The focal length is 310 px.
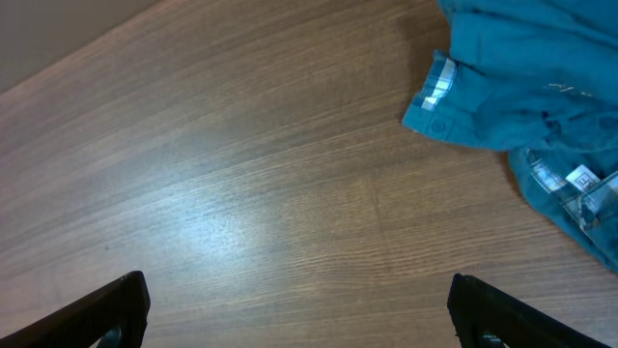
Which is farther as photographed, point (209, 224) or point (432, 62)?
point (209, 224)

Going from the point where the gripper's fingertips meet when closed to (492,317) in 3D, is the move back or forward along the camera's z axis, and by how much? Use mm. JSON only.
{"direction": "back", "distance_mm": 20}

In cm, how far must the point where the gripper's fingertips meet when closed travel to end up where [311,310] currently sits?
23.6

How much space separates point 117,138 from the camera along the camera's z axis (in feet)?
1.315

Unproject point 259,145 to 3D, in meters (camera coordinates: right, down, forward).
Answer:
(-0.050, -0.030, 0.336)

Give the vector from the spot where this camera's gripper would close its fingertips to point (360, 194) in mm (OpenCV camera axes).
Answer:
(52, -14, 204)

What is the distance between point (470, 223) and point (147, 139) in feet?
1.206

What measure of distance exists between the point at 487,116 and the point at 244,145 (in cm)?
23.2

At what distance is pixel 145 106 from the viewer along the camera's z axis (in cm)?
38.9

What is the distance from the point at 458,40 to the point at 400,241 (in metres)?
0.172

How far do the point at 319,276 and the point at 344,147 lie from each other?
0.424 feet

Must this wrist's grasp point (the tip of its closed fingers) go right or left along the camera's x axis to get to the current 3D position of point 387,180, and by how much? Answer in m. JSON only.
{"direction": "right", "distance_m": 0.076}

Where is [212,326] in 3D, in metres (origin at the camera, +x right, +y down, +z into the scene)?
(-0.102, 0.168, 0.342)

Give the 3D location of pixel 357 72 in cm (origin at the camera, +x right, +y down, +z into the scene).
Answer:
(5.1, -9.8, 30.6)

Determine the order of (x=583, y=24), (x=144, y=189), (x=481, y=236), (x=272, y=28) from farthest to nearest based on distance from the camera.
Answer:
(x=144, y=189)
(x=272, y=28)
(x=481, y=236)
(x=583, y=24)

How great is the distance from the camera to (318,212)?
1.022 feet

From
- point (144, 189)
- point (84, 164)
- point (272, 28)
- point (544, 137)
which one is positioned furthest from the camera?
point (84, 164)

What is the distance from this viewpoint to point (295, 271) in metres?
0.315

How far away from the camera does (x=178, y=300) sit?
358mm

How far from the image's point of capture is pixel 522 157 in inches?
9.52

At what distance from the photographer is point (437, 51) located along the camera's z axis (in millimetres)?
261

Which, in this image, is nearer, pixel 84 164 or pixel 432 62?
pixel 432 62

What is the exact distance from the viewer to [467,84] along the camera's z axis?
259 millimetres

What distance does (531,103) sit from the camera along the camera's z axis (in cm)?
23.7

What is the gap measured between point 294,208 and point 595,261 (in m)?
0.250

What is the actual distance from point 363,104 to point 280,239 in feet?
0.518

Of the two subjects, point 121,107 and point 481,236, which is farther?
point 121,107
